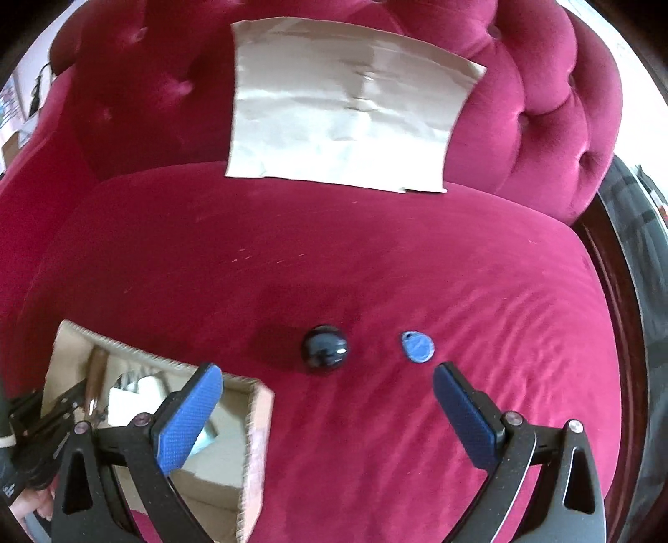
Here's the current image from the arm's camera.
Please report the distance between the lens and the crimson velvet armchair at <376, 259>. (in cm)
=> 26.4
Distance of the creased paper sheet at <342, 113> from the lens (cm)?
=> 28.1
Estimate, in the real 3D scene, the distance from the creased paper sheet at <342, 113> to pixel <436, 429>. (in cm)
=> 37.4
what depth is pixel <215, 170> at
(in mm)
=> 322
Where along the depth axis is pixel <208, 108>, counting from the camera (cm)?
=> 27.7
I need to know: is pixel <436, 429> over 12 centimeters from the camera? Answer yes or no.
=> Yes
